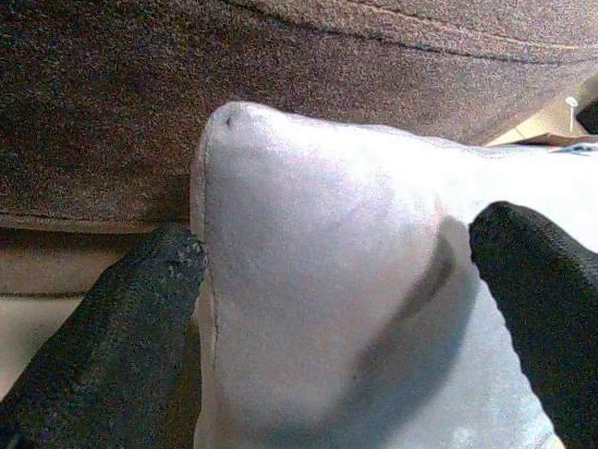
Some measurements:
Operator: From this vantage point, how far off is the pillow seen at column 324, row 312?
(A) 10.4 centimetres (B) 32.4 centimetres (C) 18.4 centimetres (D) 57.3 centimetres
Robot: A
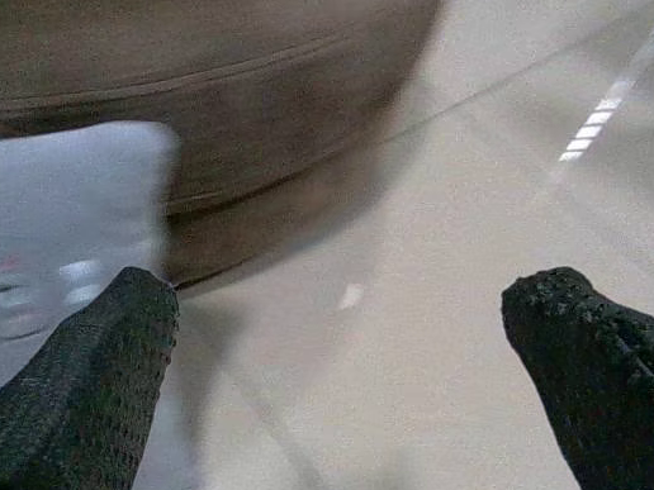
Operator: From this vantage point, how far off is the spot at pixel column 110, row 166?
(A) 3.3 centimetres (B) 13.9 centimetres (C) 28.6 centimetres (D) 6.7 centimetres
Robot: C
